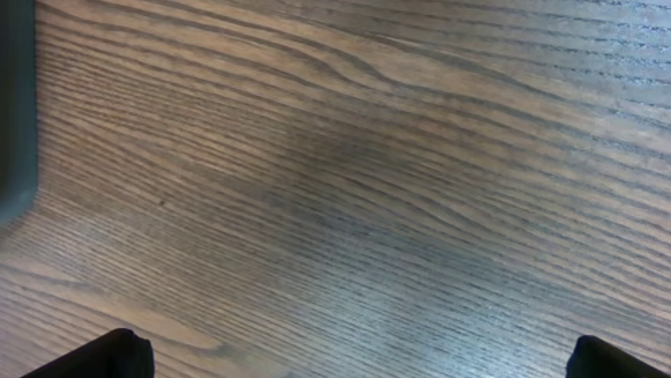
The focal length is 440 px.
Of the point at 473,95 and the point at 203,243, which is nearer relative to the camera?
the point at 473,95

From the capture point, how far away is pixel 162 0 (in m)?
0.193

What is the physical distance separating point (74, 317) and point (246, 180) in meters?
0.154

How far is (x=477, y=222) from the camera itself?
171 mm

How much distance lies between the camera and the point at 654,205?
0.149 m

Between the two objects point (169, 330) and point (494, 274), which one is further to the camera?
point (169, 330)

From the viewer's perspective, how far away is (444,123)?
0.166 m

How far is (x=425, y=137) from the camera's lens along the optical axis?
0.170 meters

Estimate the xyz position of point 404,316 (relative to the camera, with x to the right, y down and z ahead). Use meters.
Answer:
(0.031, 0.057, 0.192)

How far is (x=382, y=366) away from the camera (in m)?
0.202

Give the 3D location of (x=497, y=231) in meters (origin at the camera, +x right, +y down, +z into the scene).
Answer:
(0.064, 0.017, 0.169)

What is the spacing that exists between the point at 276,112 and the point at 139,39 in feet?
0.240

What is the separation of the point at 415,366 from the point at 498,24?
5.79 inches

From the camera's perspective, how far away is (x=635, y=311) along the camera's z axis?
15.9 cm

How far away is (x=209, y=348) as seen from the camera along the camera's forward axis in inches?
9.25

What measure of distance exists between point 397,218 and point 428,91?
53 mm

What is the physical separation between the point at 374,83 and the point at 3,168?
19.1 cm

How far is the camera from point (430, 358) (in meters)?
0.193

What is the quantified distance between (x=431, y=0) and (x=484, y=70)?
1.24 inches

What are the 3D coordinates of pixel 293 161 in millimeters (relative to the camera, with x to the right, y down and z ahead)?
(-18, -12, 191)

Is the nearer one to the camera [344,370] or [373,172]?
[373,172]

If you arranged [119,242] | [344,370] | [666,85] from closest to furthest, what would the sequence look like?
1. [666,85]
2. [344,370]
3. [119,242]

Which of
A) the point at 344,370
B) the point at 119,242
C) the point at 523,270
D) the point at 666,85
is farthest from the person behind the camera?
the point at 119,242
